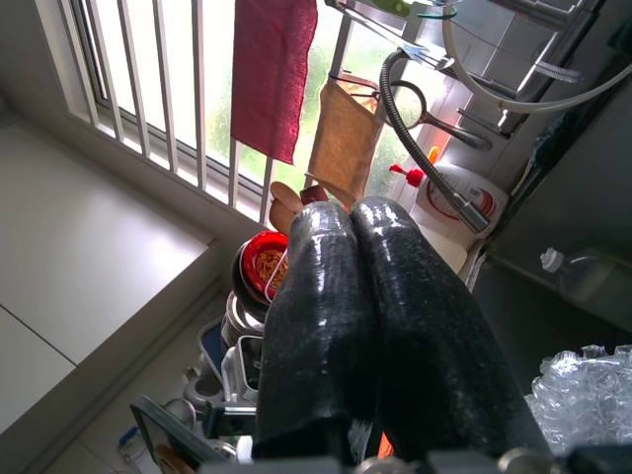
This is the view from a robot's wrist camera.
<question>Depth comparison between pixel column 197, row 152 and pixel column 575, row 441: which is farther?</question>
<answer>pixel column 197, row 152</answer>
<question>Could you work out the distance between pixel column 598, row 357 and pixel column 459, row 21, in inches? Leave out the unit.</question>
<answer>19</answer>
<question>How far back from the lens is pixel column 547, row 77, in inches? Leave out the unit.</question>
<answer>18</answer>
<question>Pixel column 598, row 357 — depth, in inches? Leave out the unit.</question>
<answer>6</answer>
<question>Let me check the distance from pixel column 197, row 152 to pixel column 196, row 53. In inches, please. Leave out the unit.</question>
<answer>9</answer>
